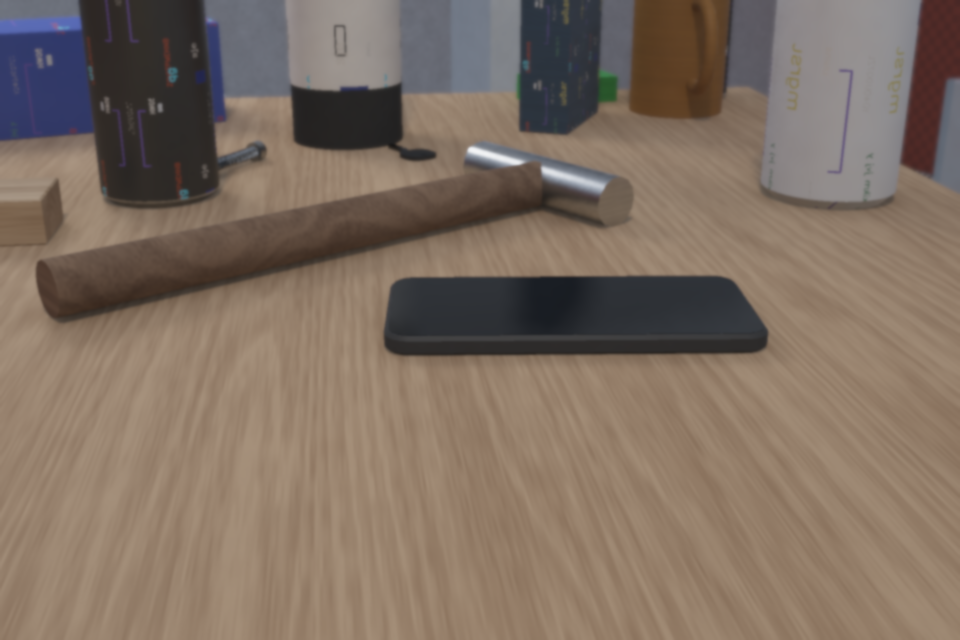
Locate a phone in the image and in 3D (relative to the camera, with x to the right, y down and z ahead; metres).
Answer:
(571,316), at (0.037, -0.001, 0.464)

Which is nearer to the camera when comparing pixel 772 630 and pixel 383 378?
pixel 772 630

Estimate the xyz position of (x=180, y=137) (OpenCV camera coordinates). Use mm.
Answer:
(-162, -99, 631)

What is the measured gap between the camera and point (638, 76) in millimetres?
885

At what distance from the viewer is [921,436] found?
384 mm

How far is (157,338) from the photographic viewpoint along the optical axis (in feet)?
1.522

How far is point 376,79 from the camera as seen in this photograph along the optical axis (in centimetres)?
76.7

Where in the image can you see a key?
[413, 153]

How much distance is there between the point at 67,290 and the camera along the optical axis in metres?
0.472

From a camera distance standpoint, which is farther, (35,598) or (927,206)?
(927,206)

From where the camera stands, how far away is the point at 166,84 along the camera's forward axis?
2.027 feet

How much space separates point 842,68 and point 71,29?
0.511 m

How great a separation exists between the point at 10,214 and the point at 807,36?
0.417 metres

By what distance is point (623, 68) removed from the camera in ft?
13.805

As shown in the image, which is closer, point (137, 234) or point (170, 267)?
point (170, 267)

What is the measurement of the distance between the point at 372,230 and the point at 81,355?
164 mm

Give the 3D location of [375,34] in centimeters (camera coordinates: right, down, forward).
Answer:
(-6.8, -18.6, 75.7)

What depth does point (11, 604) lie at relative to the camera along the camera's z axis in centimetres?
29.6

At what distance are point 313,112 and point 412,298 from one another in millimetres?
327
